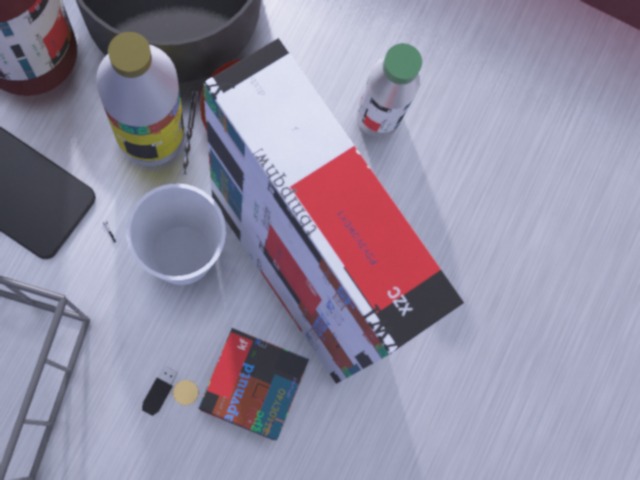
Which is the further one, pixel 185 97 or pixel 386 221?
pixel 185 97

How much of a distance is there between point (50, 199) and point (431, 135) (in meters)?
0.347

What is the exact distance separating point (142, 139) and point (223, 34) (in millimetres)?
113

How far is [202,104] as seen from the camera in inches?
33.46

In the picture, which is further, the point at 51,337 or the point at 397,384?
the point at 397,384

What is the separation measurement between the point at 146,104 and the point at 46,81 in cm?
16.9

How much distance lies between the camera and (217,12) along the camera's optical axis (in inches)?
36.20

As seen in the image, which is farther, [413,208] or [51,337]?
[413,208]

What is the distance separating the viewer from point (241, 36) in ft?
2.877

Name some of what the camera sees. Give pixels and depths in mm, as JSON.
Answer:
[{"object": "bottle", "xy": [141, 100], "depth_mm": 745}]

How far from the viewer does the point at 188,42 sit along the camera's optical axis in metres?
0.815

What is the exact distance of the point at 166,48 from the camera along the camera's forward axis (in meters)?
0.821

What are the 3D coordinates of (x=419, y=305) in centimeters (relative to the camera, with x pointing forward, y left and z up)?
(58.2, -5.8, -3.8)

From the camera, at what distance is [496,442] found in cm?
86.8

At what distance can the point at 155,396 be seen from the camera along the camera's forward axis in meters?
0.843

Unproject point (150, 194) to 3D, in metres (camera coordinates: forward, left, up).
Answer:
(0.785, 0.133, 0.036)

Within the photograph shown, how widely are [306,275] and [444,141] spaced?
0.981 ft

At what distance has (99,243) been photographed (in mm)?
872
